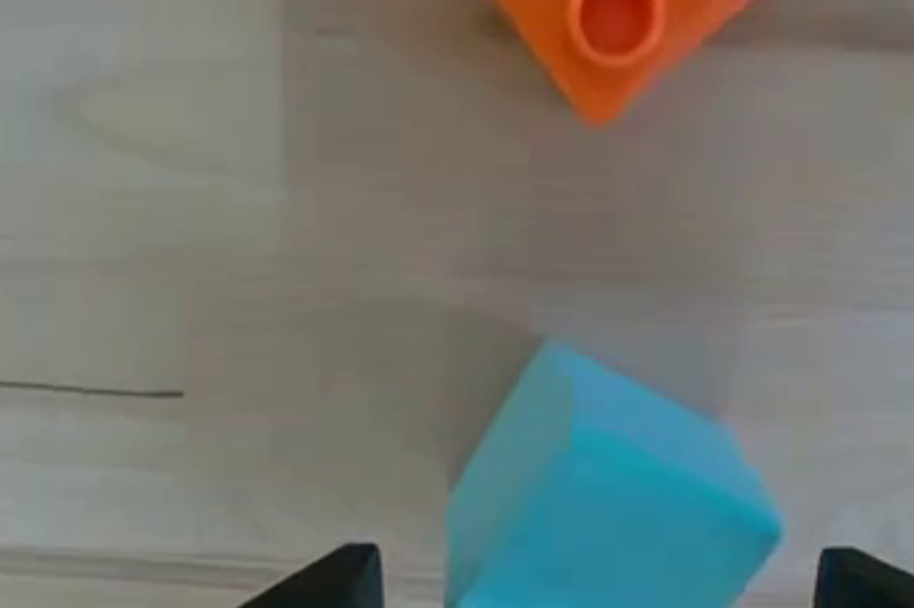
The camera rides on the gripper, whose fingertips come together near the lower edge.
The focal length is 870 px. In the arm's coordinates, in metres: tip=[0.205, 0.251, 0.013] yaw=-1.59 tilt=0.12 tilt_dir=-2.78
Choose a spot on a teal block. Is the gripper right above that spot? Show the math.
Teal block: pixel (608, 517)
Spot straight below the gripper: (609, 570)
Gap right in the picture ≈ -0.002 m
Gap up in the picture ≈ 0.012 m
Picture right, in the arm's axes = (cos(yaw), sin(yaw)) = (cos(-1.59), sin(-1.59)) = (-0.019, -1.000)
Picture up, in the arm's axes = (-sin(yaw), cos(yaw)) = (1.000, -0.019)
Move = gap right × picture right + gap up × picture up = -0.002 × (-0.019, -1.000) + 0.012 × (1.000, -0.019) = (0.012, 0.002) m
Goal = tip + move = (0.205, 0.251) + (0.012, 0.002) = (0.217, 0.253) m
Length of the move = √(0.012² + 0.002²) = 0.012 m
Lined up (within 0.02 m)? 0.012 < 0.02, so yes
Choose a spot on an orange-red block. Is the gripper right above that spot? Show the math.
Orange-red block: pixel (627, 9)
Spot straight below the gripper: (609, 570)
Gap right in the picture ≈ 0.000 m
Gap up in the picture ≈ 0.063 m
Picture right, in the arm's axes = (cos(yaw), sin(yaw)) = (cos(-1.59), sin(-1.59)) = (-0.019, -1.000)
Picture up, in the arm's axes = (-sin(yaw), cos(yaw)) = (1.000, -0.019)
Move = gap right × picture right + gap up × picture up = 0.000 × (-0.019, -1.000) + 0.063 × (1.000, -0.019) = (0.063, -0.001) m
Goal = tip + move = (0.205, 0.251) + (0.063, -0.001) = (0.268, 0.250) m
Length of the move = √(0.063² + (-0.001)²) = 0.063 m
Lined up (within 0.02 m)? 0.063 ≥ 0.02, so no
